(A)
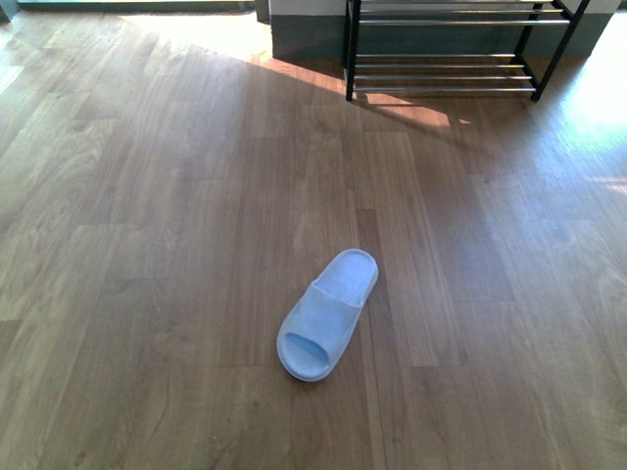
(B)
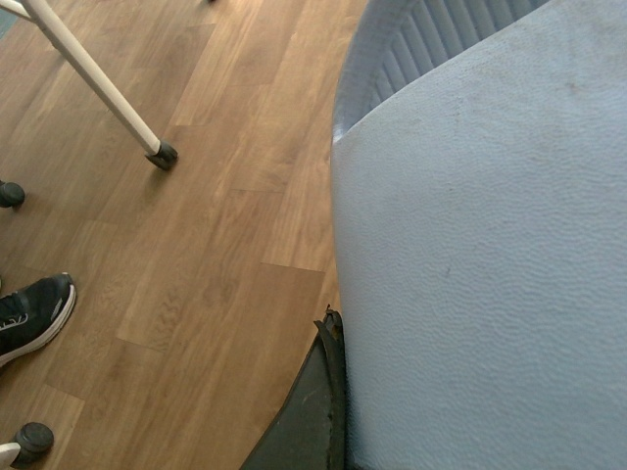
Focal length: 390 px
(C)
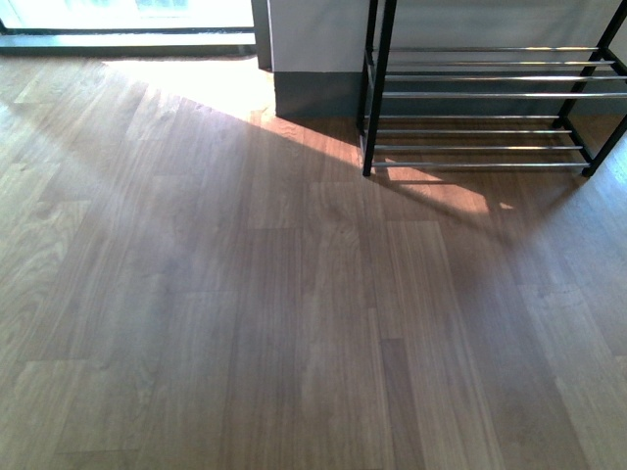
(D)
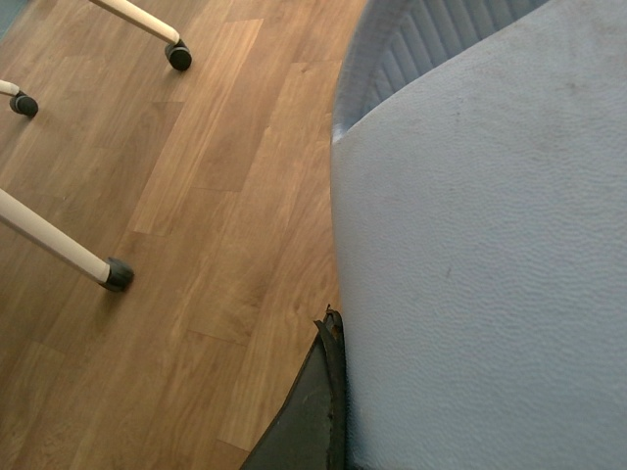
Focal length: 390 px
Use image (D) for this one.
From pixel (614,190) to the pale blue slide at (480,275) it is 0.027 meters.
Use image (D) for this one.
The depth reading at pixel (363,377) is 0.070 meters.
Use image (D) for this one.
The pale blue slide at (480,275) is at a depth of 0.064 meters.
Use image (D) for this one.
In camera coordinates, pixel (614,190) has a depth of 0.065 meters.
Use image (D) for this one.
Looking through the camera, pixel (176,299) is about 0.655 meters away.
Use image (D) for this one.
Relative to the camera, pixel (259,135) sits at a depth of 0.743 meters.
